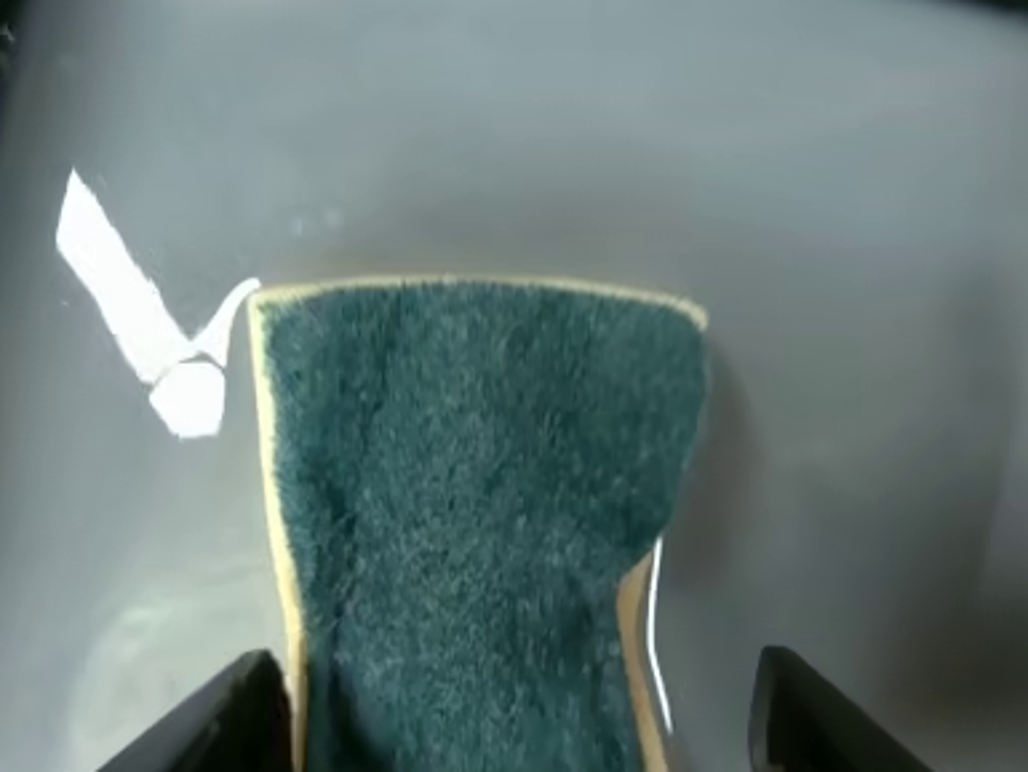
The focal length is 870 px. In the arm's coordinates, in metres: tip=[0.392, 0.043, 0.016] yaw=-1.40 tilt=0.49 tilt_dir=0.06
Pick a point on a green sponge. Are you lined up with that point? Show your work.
Green sponge: at (465, 484)
Spot straight below the gripper: (514, 697)
Error right in the picture ≈ -0.005 m
Error up in the picture ≈ 0.024 m
Picture right, in the arm's axes = (cos(yaw), sin(yaw)) = (cos(-1.40), sin(-1.40)) = (0.170, -0.985)
Picture up, in the arm's axes = (-sin(yaw), cos(yaw)) = (0.985, 0.170)
Move = error right * picture right + error up * picture up = -0.005 * (0.170, -0.985) + 0.024 * (0.985, 0.170) = (0.023, 0.009) m
New position = tip + move = (0.392, 0.043) + (0.023, 0.009) = (0.415, 0.052) m
Length of the move = sqrt(0.023^2 + 0.009^2) = 0.025 m
Lined up (within 0.02 m)? 0.025 >= 0.02, so no
